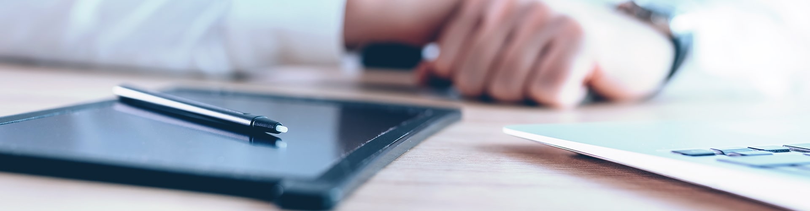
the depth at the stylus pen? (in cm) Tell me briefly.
Estimated at 49 cm.
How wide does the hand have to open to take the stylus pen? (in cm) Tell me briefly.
Roughly 1 cm.
